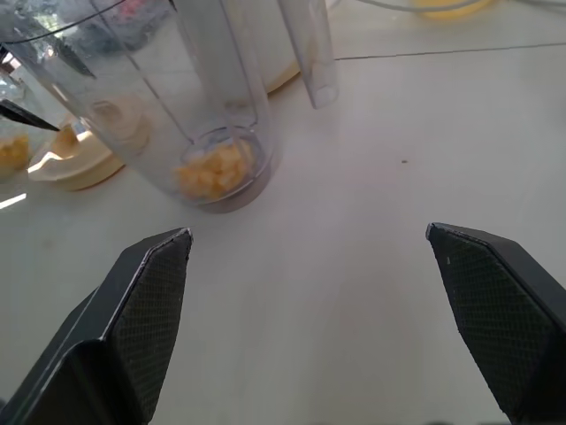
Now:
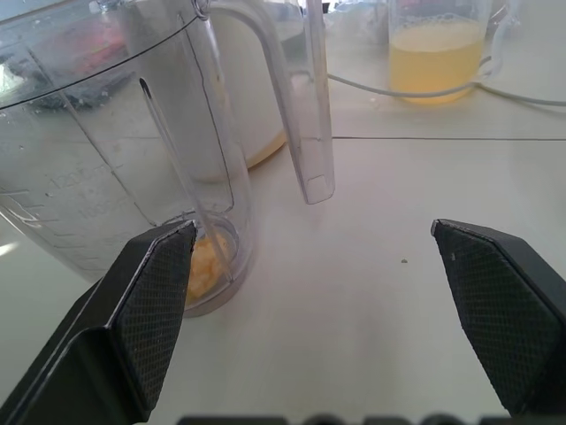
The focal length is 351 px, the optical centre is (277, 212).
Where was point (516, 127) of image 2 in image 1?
[535, 34]
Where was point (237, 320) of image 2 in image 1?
[259, 209]
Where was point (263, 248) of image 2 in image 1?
[282, 154]
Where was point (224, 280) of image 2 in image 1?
[248, 178]
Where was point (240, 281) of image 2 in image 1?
[262, 180]
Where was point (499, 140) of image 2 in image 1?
[513, 48]
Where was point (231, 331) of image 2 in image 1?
[253, 217]
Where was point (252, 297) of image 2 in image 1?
[271, 191]
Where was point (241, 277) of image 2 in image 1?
[263, 178]
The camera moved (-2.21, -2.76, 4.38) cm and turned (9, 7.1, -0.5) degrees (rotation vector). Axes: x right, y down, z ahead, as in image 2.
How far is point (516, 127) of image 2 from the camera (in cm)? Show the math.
In image 1: (535, 34)
Lens distortion: small
With the camera's turn undone = (535, 34) rotated by (-9, -7.1, 0.5) degrees = (462, 111)
Parallax in x = 462 - 516 = -54 px
Pixels from centre = 462 - 277 = 185 px
Depth = (focal length · move right - pixels from centre · move ahead) / parallax = (351 · (-2.21) - 185 · 4.38) / (-54) = (-775.71 - 810.3) / (-54) = -1586.01 / (-54) = 29.4 cm
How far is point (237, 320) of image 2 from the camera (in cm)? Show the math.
In image 1: (259, 209)
Lens distortion: small
With the camera's turn undone = (259, 209) rotated by (-9, -7.1, 0.5) degrees = (214, 265)
Parallax in y = 265 - 320 = -55 px
Pixels from centre = 265 - 212 = 53 px
Depth = (focal length · move down - pixels from centre · move ahead) / parallax = (351 · (-2.76) - 53 · 4.38) / (-55) = (-968.76 - 232.14) / (-55) = -1200.9 / (-55) = 21.8 cm
